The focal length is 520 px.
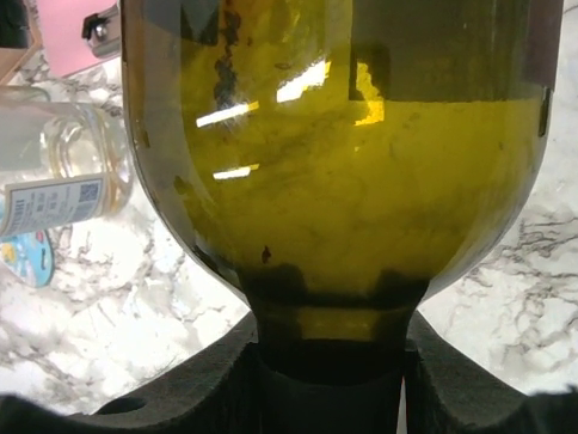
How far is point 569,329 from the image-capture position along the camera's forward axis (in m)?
0.230

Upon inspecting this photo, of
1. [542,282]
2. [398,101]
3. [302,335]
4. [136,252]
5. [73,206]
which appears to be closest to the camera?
[398,101]

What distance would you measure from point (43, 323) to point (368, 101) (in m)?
0.539

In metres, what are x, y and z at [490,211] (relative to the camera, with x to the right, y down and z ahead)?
(0.029, -0.001, 0.071)

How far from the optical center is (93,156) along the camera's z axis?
380mm

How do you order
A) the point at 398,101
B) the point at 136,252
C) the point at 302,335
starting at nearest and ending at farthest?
the point at 398,101, the point at 302,335, the point at 136,252

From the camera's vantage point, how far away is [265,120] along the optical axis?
68 mm

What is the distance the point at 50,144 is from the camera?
1.175 ft

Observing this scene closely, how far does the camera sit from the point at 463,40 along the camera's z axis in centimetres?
6.3

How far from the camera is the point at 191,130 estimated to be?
7.3cm

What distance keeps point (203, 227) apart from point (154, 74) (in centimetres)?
2.2

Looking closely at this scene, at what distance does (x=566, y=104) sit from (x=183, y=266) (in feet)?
0.910

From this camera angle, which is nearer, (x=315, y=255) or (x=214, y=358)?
(x=315, y=255)

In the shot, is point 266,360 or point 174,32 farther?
point 266,360

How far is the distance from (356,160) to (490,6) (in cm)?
2.6

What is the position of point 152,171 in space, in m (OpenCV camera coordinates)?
(-0.020, -0.007, 0.082)

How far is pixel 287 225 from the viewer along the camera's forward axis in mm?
73

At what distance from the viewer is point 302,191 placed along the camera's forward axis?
7.0 centimetres

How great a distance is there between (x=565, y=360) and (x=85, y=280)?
0.390 metres

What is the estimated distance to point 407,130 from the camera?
6.5 centimetres

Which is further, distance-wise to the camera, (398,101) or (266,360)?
(266,360)

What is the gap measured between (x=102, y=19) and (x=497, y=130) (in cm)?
37.4

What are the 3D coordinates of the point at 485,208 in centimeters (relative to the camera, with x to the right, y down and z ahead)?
(2.8, -0.1, 7.0)
